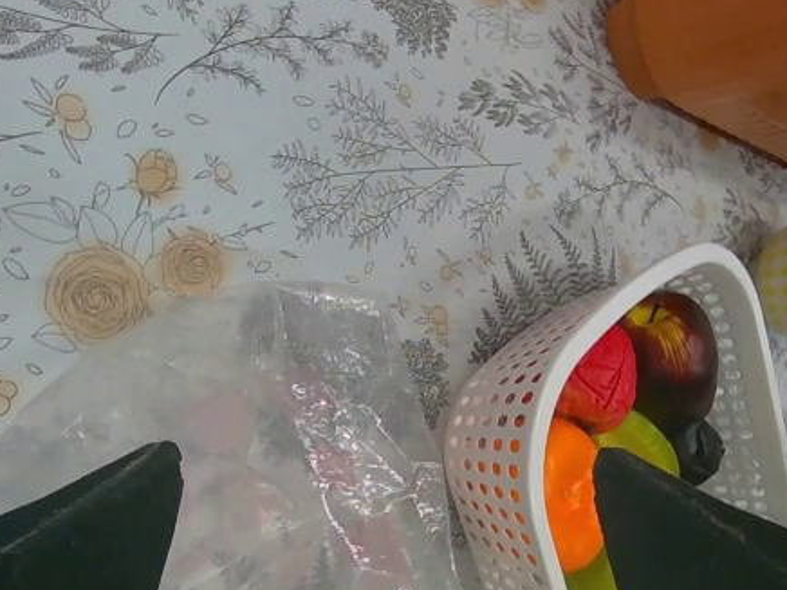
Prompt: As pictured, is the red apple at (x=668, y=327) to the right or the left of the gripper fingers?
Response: right

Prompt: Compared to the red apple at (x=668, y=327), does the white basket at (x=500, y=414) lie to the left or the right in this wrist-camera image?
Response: left

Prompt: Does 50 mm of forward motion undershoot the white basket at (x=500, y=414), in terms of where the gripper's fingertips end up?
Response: yep

